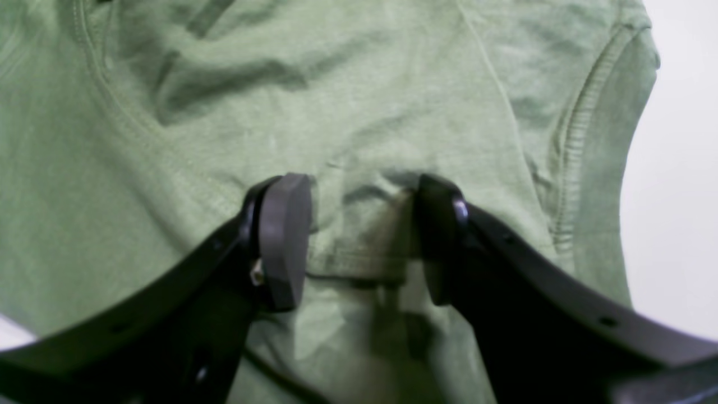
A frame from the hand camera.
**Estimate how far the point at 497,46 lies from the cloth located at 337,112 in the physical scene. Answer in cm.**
Roughly 7.3 cm.

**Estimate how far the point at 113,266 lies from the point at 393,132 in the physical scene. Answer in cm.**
Roughly 11.6 cm.

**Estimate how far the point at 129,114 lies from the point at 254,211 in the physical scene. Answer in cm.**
Roughly 7.5 cm.

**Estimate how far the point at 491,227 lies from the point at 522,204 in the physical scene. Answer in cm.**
Roughly 5.0 cm.

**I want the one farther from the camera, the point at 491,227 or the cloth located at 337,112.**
The cloth located at 337,112.

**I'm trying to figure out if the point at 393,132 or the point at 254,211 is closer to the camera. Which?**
The point at 254,211.

